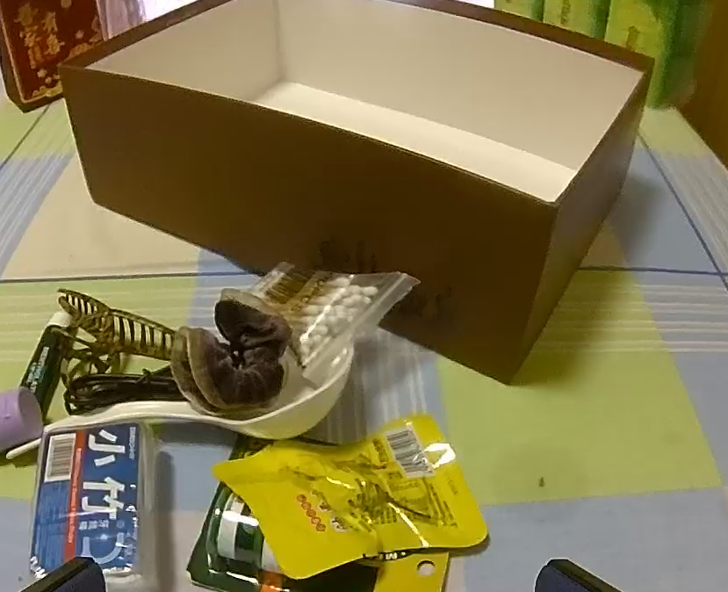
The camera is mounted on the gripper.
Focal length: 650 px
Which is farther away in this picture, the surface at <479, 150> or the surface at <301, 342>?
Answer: The surface at <479, 150> is the more distant one.
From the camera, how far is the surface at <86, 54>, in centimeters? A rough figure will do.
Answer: About 41 cm.
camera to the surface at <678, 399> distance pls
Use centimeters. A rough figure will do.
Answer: Looks like 34 cm.
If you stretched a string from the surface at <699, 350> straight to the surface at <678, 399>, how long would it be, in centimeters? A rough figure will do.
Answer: About 5 cm, straight-line.
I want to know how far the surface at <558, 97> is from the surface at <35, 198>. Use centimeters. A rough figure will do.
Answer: roughly 42 cm
